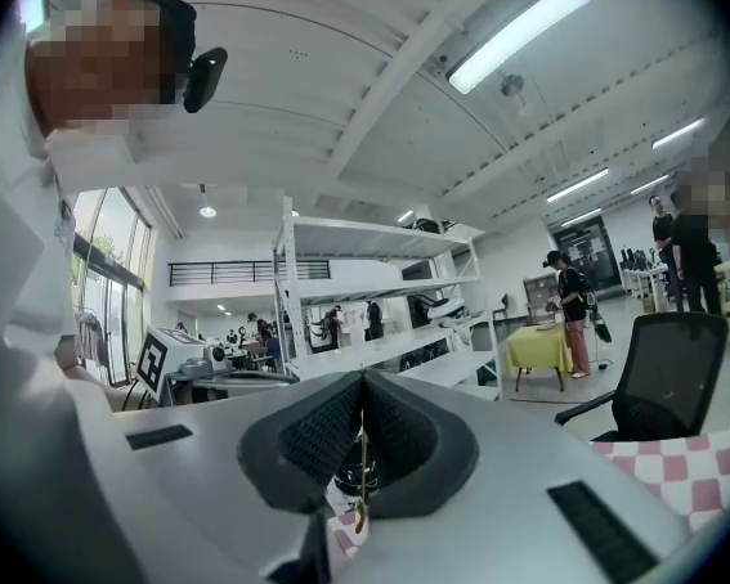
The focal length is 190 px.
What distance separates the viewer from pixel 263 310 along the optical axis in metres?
7.59

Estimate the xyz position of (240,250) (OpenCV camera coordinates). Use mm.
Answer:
(-4656, -1502, 6398)

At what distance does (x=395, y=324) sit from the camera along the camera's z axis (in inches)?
193.40

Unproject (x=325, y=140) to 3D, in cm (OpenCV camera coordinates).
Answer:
(-38.5, -144.9, 153.9)

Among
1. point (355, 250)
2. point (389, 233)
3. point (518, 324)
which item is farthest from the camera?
point (518, 324)

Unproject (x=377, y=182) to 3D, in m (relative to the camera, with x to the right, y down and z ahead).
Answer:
(0.164, -1.370, 2.202)

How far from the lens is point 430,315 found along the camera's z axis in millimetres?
1785

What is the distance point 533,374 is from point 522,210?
357.3 centimetres

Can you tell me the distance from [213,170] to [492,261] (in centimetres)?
640.2

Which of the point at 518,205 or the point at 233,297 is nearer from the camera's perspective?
the point at 518,205

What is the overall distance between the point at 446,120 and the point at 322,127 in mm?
1218

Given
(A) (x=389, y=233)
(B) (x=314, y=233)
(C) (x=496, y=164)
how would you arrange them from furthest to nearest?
(C) (x=496, y=164) → (A) (x=389, y=233) → (B) (x=314, y=233)

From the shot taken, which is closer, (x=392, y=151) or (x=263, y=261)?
(x=392, y=151)

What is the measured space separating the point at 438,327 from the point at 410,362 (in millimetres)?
819

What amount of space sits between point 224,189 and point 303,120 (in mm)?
4586

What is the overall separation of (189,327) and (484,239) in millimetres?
11433

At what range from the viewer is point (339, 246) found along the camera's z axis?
1539mm

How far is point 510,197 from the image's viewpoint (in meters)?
3.08

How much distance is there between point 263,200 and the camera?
16.569 feet

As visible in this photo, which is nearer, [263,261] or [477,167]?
[477,167]

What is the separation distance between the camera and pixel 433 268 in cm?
254.0

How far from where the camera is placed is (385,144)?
1721 mm

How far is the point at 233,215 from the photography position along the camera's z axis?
5.43 m
